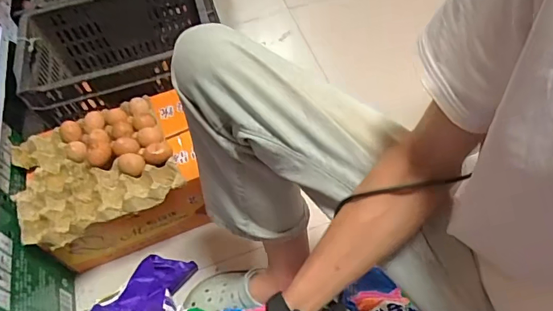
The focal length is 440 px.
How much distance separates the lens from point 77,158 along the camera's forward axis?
90.9 cm

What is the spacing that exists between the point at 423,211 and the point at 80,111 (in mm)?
856

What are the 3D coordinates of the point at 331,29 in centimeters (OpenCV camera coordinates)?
(21.0, -47.7, 163.5)

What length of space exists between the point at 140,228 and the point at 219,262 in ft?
0.614

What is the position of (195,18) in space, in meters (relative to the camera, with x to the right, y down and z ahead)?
(-0.232, -0.394, 1.277)

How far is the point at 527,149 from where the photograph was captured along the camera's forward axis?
30.6cm

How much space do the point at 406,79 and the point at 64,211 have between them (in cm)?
142.6

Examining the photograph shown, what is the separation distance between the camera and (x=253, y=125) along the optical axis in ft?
1.711

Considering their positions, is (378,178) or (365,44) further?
(365,44)

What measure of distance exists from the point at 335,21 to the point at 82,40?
0.855m

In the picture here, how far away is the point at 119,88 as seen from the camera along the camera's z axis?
102.2cm

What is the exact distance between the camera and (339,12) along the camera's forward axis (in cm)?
159.3

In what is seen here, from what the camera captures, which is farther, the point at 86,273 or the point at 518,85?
the point at 86,273

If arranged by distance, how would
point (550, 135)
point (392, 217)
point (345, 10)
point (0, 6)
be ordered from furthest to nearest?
point (345, 10), point (0, 6), point (392, 217), point (550, 135)

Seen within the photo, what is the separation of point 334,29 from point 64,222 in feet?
3.831

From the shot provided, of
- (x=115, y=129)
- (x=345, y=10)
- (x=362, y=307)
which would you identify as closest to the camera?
(x=362, y=307)

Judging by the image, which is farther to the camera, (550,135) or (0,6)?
(0,6)

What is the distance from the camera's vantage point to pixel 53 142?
37.32 inches

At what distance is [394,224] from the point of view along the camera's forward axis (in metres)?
0.466

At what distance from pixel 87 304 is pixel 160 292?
0.727 ft

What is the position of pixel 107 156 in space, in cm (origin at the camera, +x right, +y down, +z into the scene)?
(-32.7, 0.3, 88.2)

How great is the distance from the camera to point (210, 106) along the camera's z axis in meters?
0.527

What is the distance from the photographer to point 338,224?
477 millimetres
